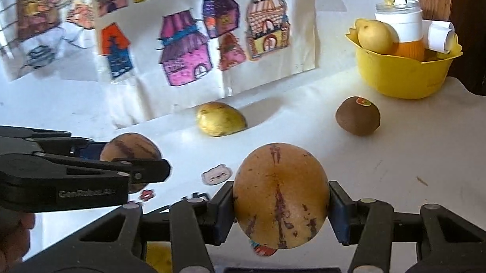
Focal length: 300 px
Q: Pulling the yellow bowl at 400,78 to centre it in the picture: is the leading edge its right or left side?
A: right
B: left
A: B
Q: To slide the yellow bowl at 400,78 to the horizontal centre of the photo, which way should it move, right or left?
A: left
B: right
A: A
Q: If a gradient fades the image to black at its bottom edge, which of the pale round fruit at 281,186 or the yellow fruit at 218,118 would be dimmed more?
A: the yellow fruit
B: the pale round fruit
A: B
Q: If the true camera distance of the yellow fruit at 218,118 were mistakenly recorded as the distance of the pale round fruit at 281,186, would the recorded value for the pale round fruit at 281,186 be too high or too low?
A: too low
B: too high
A: B
Q: Suppose a leash fixed at the camera lets a toy go as far as the pale round fruit at 281,186 at most. Could the toy get to the yellow fruit at 218,118?
A: no
B: yes
A: A
